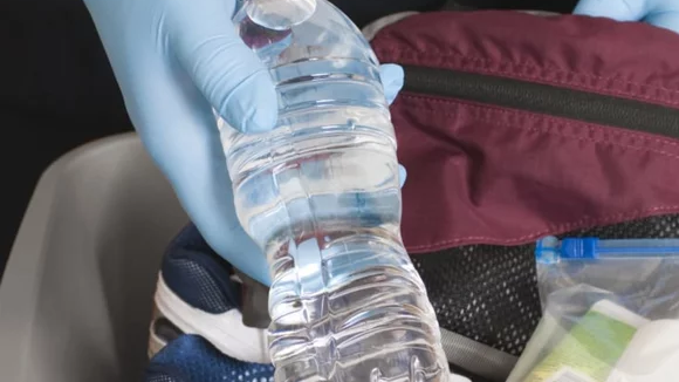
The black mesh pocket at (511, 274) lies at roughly 22.0 inches from the camera.
